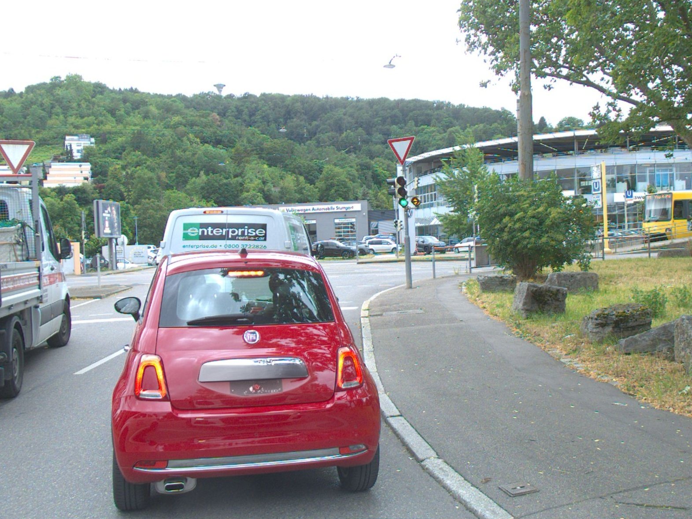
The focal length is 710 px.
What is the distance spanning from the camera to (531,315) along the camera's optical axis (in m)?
11.0

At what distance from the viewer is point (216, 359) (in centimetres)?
405

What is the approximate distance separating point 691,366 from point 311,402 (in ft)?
15.2

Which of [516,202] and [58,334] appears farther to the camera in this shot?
[516,202]

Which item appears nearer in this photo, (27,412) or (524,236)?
(27,412)

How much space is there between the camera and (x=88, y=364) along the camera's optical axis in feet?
30.8

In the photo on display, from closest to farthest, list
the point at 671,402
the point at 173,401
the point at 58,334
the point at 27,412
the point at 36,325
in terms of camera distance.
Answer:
the point at 173,401, the point at 671,402, the point at 27,412, the point at 36,325, the point at 58,334

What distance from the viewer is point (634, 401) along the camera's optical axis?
634cm

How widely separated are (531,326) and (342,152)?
27.2m

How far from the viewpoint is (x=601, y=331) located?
29.2 feet

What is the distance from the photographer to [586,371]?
7632 millimetres

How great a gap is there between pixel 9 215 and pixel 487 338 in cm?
641

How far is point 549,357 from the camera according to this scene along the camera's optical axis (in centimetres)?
846

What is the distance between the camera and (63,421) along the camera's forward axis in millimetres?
6484

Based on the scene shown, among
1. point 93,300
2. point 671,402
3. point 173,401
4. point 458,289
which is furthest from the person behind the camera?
point 93,300

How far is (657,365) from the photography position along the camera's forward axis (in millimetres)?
7434

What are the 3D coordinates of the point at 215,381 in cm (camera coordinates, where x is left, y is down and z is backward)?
(73, 65, -400)

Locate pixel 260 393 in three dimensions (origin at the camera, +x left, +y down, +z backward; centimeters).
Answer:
(48, 71, -398)

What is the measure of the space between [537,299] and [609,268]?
11.1 m

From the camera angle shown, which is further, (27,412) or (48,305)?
(48,305)

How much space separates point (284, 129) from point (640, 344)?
41049 mm

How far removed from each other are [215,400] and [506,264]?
15375 millimetres

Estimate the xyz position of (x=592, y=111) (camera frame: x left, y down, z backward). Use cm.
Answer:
(-856, -490, -2448)
